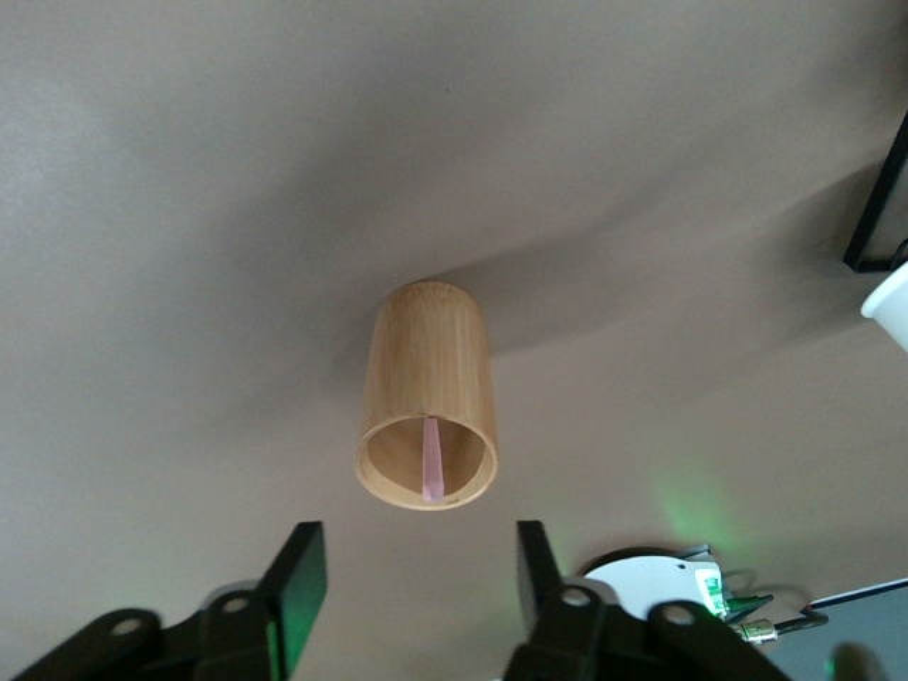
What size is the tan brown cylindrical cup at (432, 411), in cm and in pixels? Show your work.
Physical size ≈ 14.7 cm
Edges: (422, 508), (447, 284)
Size in the image = √((447 − 422)² + (508 − 284)²) = 225 px
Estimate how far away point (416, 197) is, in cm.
33.9
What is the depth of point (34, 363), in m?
0.411
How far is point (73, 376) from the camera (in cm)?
42.0
